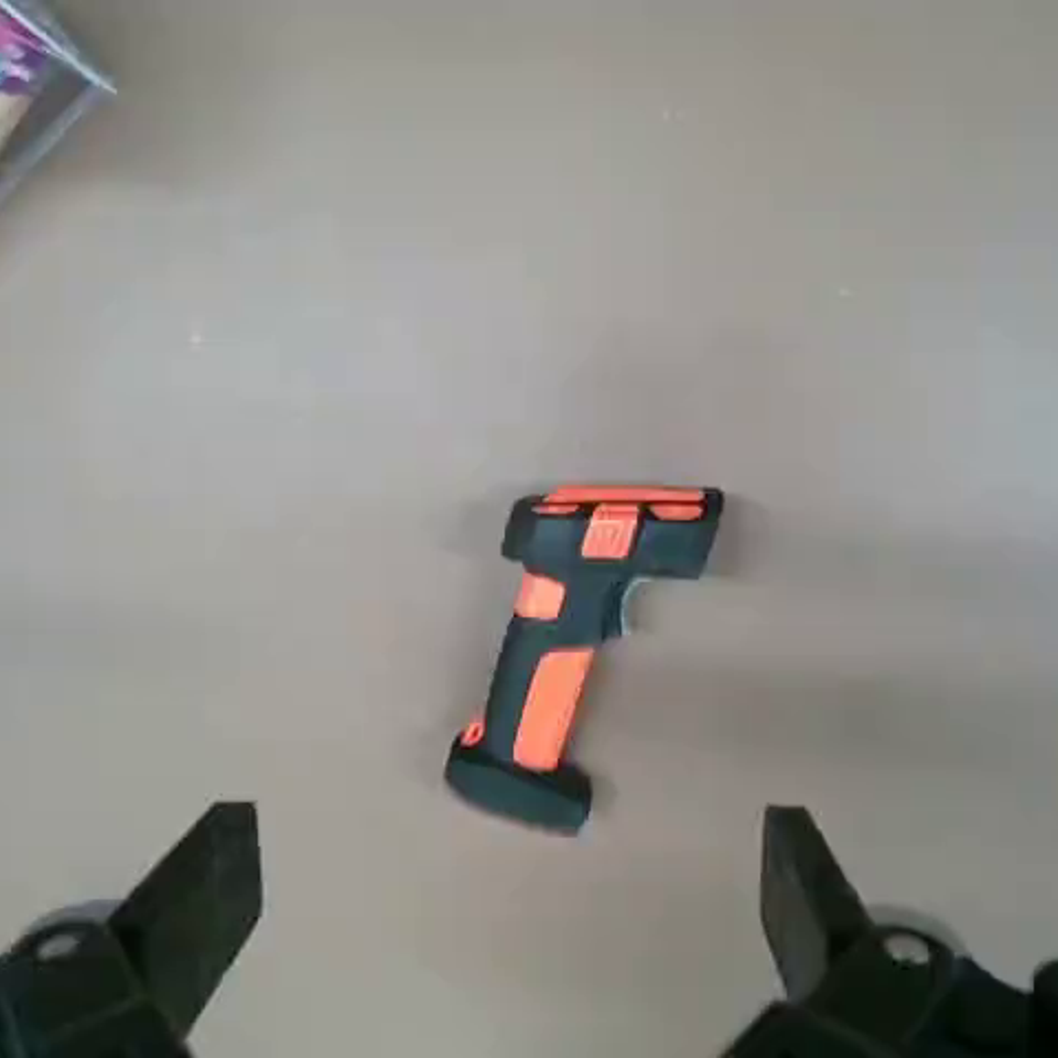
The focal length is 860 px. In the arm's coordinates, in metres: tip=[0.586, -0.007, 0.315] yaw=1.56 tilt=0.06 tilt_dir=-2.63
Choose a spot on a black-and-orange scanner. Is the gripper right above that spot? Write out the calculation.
Black-and-orange scanner: at (585, 545)
Going straight down, the gripper lands at: (569, 601)
Gap right in the image ≈ 0.009 m
Gap up in the image ≈ 0.029 m
Image right, in the arm's axes = (cos(yaw), sin(yaw)) = (cos(1.56), sin(1.56)) = (0.011, 1.000)
Image up, in the arm's axes = (-sin(yaw), cos(yaw)) = (-1.000, 0.011)
Move = gap right · image right + gap up · image up = 0.009 · (0.011, 1.000) + 0.029 · (-1.000, 0.011) = (-0.029, 0.009) m
Target = tip + move = (0.586, -0.007) + (-0.029, 0.009) = (0.557, 0.002) m
Distance to move = √((-0.029)² + 0.009²) = 0.030 m
Lined up (within 0.02 m)? 0.030 ≥ 0.02, so no
